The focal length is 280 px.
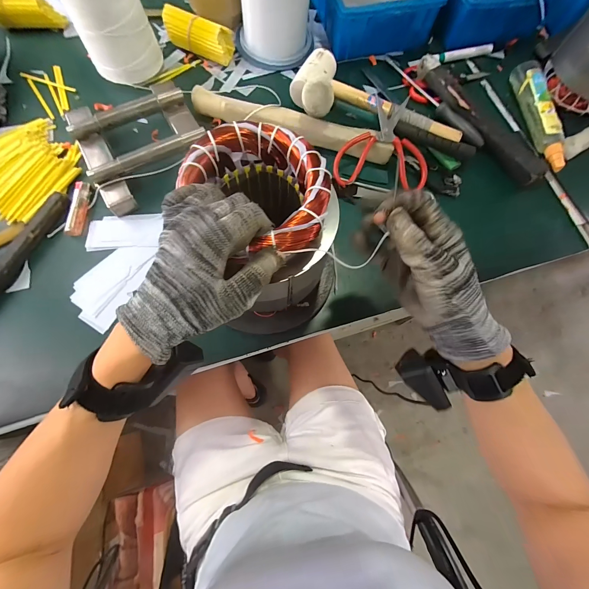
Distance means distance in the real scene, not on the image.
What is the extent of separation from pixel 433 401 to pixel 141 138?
0.58 metres

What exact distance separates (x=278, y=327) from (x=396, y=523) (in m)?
0.34

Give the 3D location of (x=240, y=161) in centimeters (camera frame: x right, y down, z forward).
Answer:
(-5.5, -13.4, 28.5)

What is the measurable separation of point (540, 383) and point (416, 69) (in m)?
1.25

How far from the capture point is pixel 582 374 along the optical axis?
1.17m

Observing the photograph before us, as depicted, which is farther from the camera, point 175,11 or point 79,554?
point 79,554

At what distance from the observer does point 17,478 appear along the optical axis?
0.652ft

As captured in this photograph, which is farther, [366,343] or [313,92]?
[366,343]

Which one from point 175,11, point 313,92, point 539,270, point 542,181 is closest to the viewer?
point 313,92

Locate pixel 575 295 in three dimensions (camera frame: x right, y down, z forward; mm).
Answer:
(1163, 3, 1168)

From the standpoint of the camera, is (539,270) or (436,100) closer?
(436,100)

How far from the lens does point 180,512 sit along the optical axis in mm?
471

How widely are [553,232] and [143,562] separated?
0.85m

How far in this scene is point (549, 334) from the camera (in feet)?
3.68

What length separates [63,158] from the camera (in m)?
0.43

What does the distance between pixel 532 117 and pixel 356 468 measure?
0.66 metres

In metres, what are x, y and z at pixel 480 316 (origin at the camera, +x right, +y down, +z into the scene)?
(0.148, 0.018, 0.225)

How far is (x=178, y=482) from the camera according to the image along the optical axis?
489 millimetres

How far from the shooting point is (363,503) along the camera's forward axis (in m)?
0.41

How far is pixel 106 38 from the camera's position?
1.430 ft

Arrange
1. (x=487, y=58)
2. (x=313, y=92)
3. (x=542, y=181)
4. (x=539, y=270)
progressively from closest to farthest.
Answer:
(x=313, y=92) < (x=542, y=181) < (x=487, y=58) < (x=539, y=270)

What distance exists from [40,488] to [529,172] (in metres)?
0.68

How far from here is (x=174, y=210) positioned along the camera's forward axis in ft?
0.70
